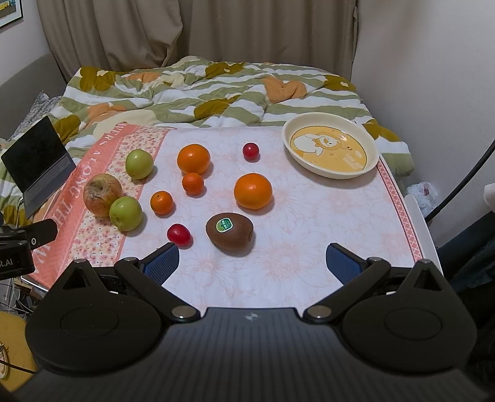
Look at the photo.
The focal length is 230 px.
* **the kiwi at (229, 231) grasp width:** 63 millimeters
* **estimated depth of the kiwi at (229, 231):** 289 millimeters
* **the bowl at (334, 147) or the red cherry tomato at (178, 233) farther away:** the bowl
